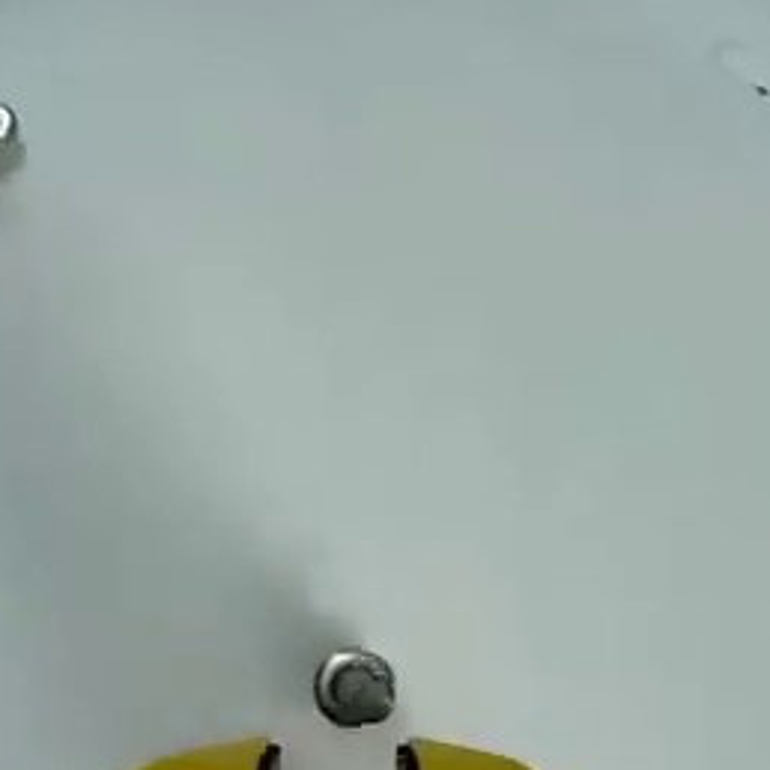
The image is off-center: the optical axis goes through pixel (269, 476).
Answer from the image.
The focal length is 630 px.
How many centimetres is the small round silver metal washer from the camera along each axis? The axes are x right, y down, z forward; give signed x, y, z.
(1.2, 5.6, 15.5)
